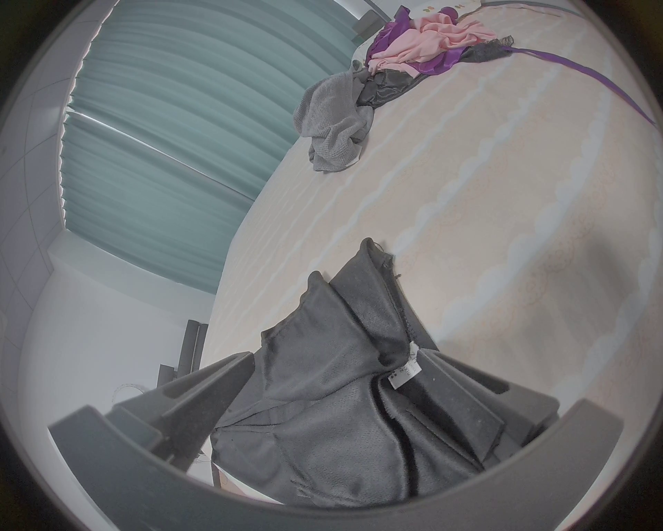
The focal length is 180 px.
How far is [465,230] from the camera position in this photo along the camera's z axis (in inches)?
4.30

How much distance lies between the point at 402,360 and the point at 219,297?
954mm

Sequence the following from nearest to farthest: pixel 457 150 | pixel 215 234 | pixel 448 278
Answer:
pixel 448 278, pixel 457 150, pixel 215 234

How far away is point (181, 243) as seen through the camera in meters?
1.606

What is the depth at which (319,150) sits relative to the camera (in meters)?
0.265

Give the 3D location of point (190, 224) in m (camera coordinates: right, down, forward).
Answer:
(-1.411, -0.412, 1.482)

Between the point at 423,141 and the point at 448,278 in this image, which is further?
the point at 423,141

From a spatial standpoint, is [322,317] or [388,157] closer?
[322,317]

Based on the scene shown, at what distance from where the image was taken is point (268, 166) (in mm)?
1309

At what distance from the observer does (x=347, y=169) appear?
273 mm

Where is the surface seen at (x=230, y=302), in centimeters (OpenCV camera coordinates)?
(-34.6, 12.7, 55.8)

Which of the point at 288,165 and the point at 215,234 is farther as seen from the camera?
the point at 215,234

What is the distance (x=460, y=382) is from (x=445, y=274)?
78 mm

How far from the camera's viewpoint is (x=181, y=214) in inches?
54.41

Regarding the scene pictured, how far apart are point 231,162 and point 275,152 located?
1.215ft

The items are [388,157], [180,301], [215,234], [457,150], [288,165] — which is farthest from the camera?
[180,301]

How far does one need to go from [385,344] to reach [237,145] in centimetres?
160.6

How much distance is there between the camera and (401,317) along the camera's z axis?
0.395 ft

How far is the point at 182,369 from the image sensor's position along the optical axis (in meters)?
1.455

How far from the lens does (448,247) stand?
0.117 meters

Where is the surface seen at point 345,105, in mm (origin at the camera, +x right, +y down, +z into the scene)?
(27, -294, 261)

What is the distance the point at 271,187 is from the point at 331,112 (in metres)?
0.631

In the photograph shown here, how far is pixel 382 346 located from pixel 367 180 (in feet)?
0.653
